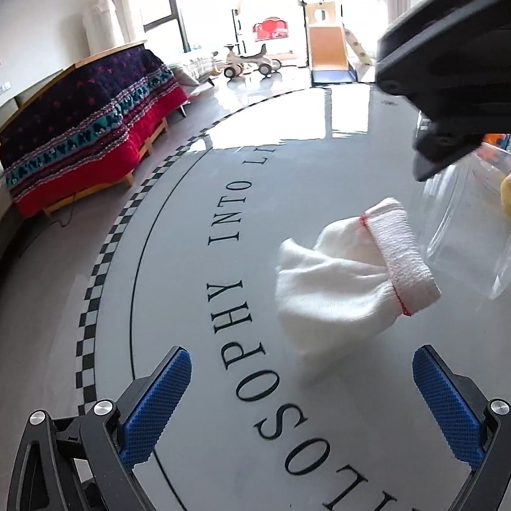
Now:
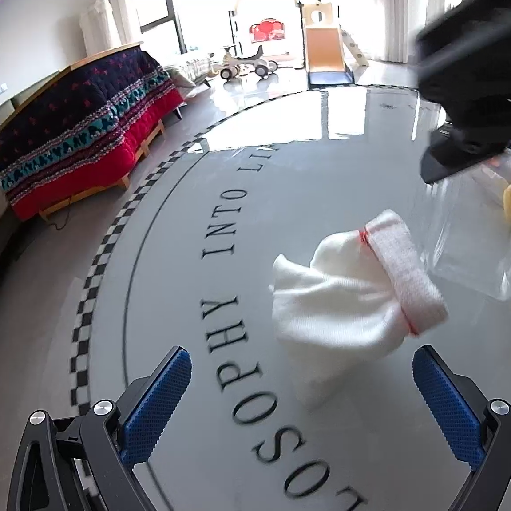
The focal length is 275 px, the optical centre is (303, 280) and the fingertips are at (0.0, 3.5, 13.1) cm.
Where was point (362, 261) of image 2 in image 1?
[361, 244]
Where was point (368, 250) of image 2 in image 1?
[366, 233]
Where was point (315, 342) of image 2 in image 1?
[314, 317]
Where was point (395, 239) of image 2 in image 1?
[392, 222]
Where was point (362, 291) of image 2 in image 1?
[359, 271]
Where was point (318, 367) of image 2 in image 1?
[319, 342]
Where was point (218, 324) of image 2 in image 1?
[223, 306]
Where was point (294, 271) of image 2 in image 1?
[298, 253]
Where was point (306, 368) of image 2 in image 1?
[308, 344]
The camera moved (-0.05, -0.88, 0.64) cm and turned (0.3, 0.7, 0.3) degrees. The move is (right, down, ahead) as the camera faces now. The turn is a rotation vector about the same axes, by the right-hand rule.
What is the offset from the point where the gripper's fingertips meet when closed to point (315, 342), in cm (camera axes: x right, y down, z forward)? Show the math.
In image 1: (314, 317)
Lens distortion: small
Corrected for the turn = (314, 317) rotated by (-0.3, -0.7, -0.3) degrees = (311, 318)
Disparity in y = 318 - 342 = -24 px
Pixels from centre = 318 - 280 = 38 px
Depth = (focal length * move down - pixels from centre * move ahead) / disparity = (275 * (-0.88) - 38 * 0.64) / (-24) = (-242 - 24.32) / (-24) = -266.32 / (-24) = 11.1 cm
Right of the camera = (x - centre x) * depth / focal length = (315 - 303) * 11.1 / 275 = 0.5 cm
Down from the camera = (y - centre y) * depth / focal length = (342 - 280) * 11.1 / 275 = 2.5 cm
From the fingertips = (right, down, depth) - fingertips = (0.5, 2.5, 11.1) - (0.0, 3.5, 13.1) = (0.5, -1.0, -2.0) cm
Between the fingers? maybe
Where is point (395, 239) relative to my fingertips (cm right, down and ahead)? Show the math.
In image 1: (392, 222)
Lens distortion: too large to triangulate
Estimated depth: about 11.6 cm
Right of the camera: about 4.1 cm
Down from the camera: about -1.8 cm
From the fingertips = (right, down, depth) - fingertips = (4.1, -1.8, 11.6) - (0.0, 3.5, 13.1) = (4.1, -5.3, -1.5) cm
Between the fingers? no
